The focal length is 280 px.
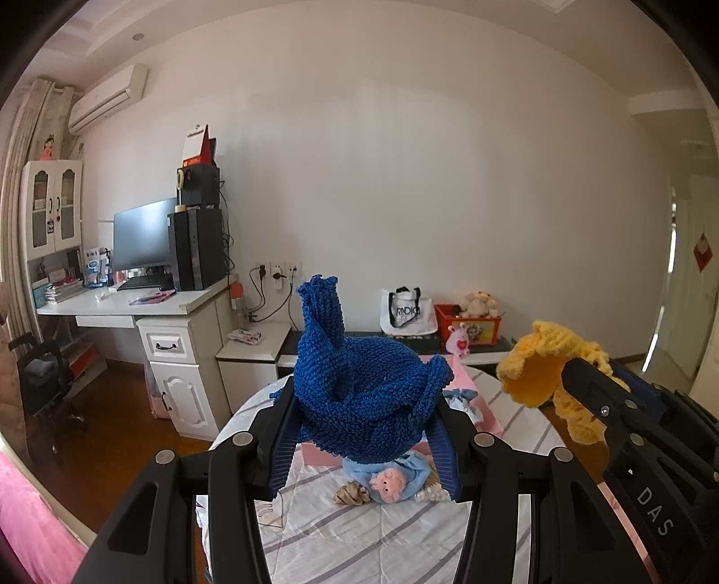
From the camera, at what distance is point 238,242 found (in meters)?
1.597

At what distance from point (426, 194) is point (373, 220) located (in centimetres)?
37.0

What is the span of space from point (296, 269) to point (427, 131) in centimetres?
120.3

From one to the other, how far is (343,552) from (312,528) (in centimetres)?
5.1

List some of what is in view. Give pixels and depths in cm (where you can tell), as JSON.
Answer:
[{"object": "blue knit", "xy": [359, 395], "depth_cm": 10.5}, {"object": "small doll", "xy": [396, 481], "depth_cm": 33.2}, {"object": "pink box", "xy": [483, 404]}]

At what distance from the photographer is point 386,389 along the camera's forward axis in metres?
0.104

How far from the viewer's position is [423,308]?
166.2 centimetres

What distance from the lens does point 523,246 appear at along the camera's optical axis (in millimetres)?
1706

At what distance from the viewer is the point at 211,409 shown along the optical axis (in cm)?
130.2

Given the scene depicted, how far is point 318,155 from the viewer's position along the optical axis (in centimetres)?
146.3

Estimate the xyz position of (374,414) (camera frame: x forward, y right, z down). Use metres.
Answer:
(0.100, 0.003, 0.036)

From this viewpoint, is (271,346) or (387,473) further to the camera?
(271,346)

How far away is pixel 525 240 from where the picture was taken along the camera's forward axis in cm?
169.4

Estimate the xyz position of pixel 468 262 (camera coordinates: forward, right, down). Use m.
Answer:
(1.729, 0.658, -0.356)

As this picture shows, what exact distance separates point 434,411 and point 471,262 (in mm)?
1798

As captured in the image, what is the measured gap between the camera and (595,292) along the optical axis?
1860 mm

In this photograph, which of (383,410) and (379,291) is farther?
(379,291)
